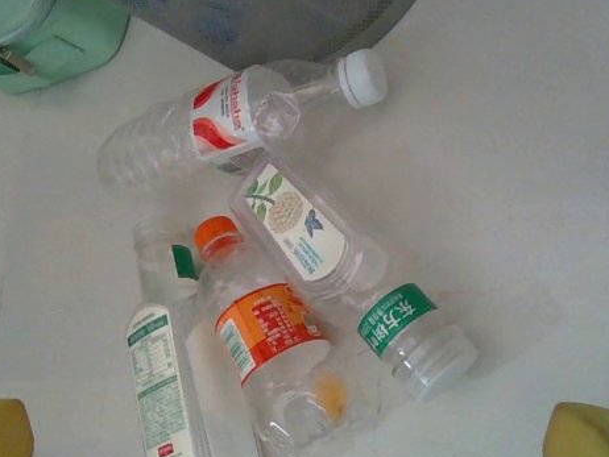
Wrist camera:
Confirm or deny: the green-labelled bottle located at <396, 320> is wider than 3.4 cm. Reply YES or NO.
YES
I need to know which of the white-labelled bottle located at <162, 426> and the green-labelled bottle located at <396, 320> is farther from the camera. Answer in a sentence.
Seen from the camera, of the white-labelled bottle located at <162, 426> and the green-labelled bottle located at <396, 320> the further one is the white-labelled bottle.
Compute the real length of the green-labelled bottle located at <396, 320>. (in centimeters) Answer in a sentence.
The maximum extent of the green-labelled bottle located at <396, 320> is roughly 15.9 cm.
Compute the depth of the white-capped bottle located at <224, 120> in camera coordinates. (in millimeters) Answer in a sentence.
The white-capped bottle located at <224, 120> is at a depth of 322 mm.
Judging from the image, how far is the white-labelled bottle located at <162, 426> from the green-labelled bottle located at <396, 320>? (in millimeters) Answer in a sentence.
As the crow flies, the white-labelled bottle located at <162, 426> to the green-labelled bottle located at <396, 320> is 155 mm.
